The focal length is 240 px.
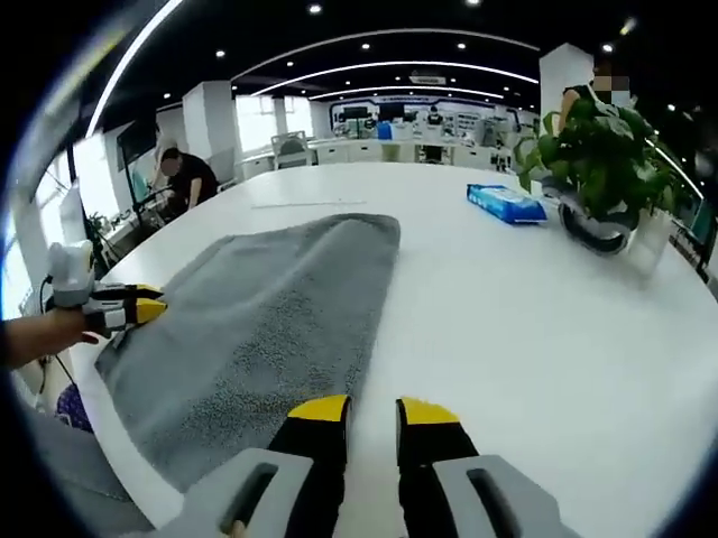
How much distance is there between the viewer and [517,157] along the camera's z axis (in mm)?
401

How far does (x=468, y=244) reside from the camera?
1.015ft

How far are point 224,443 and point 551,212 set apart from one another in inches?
27.59

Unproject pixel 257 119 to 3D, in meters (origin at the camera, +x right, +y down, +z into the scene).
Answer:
(-2.665, -4.005, 4.099)

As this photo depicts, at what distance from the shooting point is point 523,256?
0.928 feet

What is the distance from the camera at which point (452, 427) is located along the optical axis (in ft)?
0.25

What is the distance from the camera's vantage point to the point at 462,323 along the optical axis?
197 mm

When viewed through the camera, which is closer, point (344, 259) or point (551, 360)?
point (551, 360)

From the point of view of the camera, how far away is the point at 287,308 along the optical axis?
0.19m

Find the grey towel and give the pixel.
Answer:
(265, 319)

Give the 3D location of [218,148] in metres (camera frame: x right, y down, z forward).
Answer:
(-2.502, -2.304, 2.813)

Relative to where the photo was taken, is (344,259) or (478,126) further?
(478,126)

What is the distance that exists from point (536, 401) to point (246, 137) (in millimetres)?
5925

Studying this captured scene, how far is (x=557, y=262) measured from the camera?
0.875ft

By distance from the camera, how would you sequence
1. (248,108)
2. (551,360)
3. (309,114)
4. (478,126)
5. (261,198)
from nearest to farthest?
(551,360), (261,198), (478,126), (248,108), (309,114)

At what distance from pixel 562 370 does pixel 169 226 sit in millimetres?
991

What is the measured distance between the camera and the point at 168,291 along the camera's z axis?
25.6 centimetres

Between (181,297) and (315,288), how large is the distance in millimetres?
201
